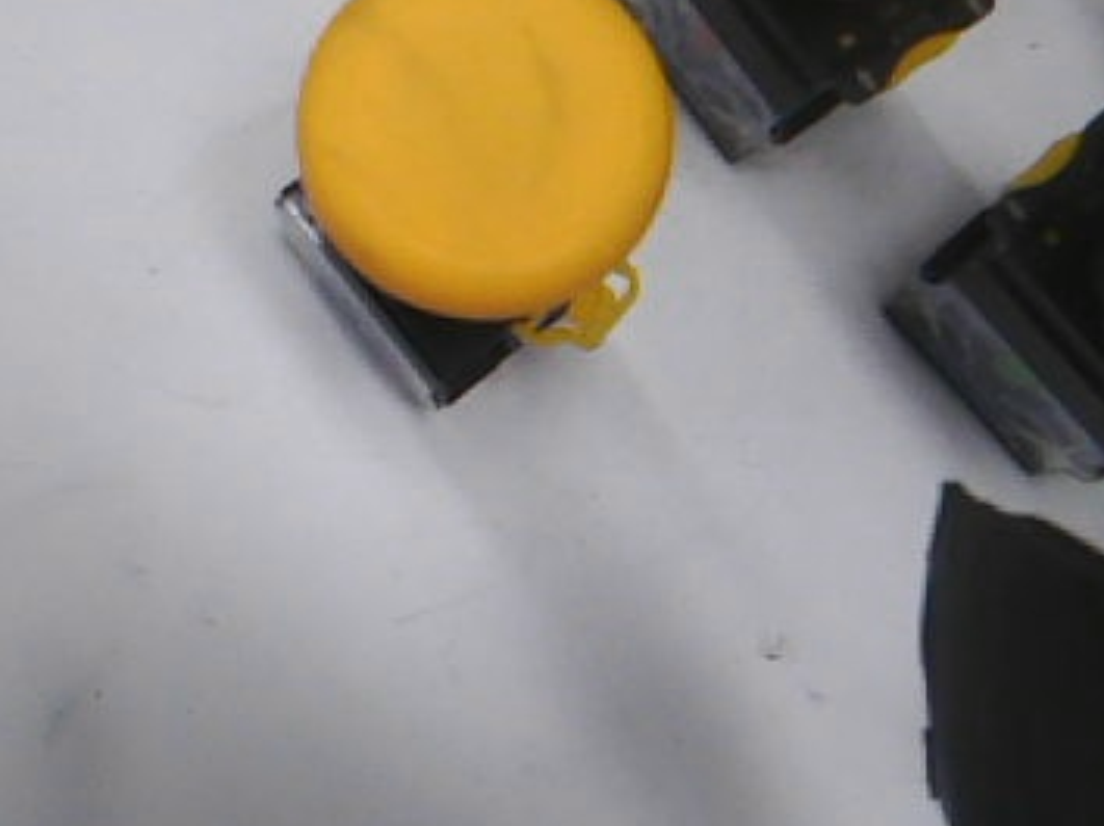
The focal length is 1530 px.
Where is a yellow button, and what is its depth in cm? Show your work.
Pixel: (488, 104)
Edge pixels: (300, 134), (672, 134)
Size in pixels = 672 - 300 = 372 px
Real size ~ 3.7 cm
Depth = focal length * real size / size in pixels = 1530 * 3.7 / 372 = 15.2 cm
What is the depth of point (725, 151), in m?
0.230
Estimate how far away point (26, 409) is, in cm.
21.5
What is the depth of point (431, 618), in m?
0.213
